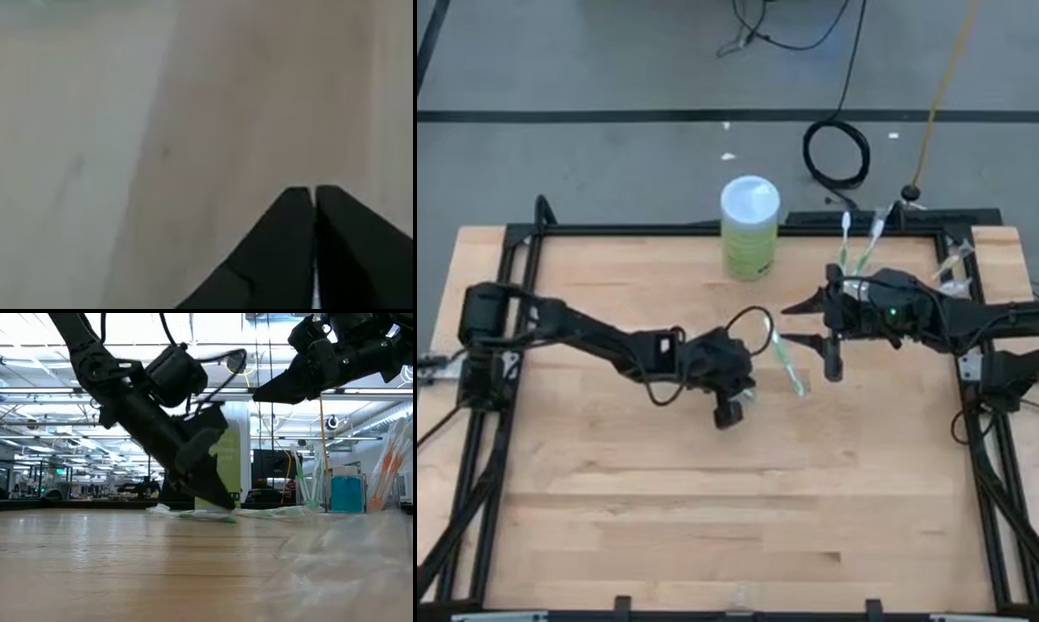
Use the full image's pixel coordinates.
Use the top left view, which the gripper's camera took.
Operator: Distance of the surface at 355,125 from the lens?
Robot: Roughly 13.8 centimetres from the viewpoint.
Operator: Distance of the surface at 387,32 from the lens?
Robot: Roughly 14.6 centimetres from the viewpoint.
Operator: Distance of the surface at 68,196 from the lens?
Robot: Roughly 13.1 centimetres from the viewpoint.
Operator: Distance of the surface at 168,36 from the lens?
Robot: Roughly 14.6 centimetres from the viewpoint.
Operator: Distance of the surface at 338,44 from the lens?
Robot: Roughly 14.5 centimetres from the viewpoint.
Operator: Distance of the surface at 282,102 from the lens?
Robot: Roughly 14.0 centimetres from the viewpoint.
